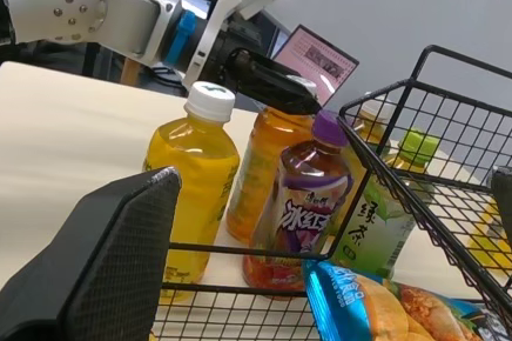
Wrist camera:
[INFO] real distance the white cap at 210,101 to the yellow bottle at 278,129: 88mm
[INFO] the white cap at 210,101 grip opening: 28mm
